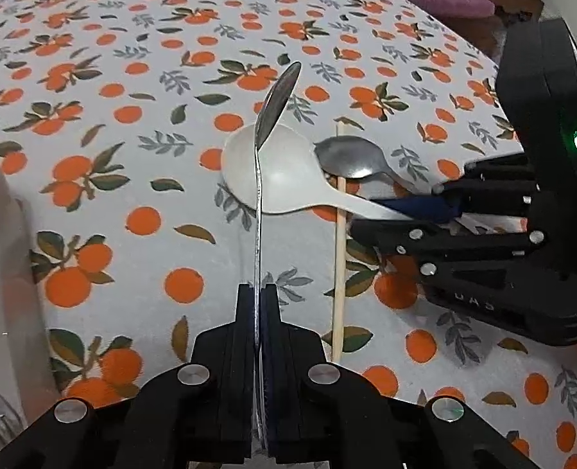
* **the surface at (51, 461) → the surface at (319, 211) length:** 21.2 centimetres.
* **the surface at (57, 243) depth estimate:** 20.2 centimetres.
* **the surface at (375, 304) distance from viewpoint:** 21.6 centimetres.
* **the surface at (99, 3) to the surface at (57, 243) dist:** 36.0 centimetres.
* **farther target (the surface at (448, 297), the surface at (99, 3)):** The surface at (99, 3).
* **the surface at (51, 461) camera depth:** 5.2 centimetres.
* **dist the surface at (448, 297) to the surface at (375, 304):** 5.6 centimetres.
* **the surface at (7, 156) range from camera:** 23.0 centimetres.
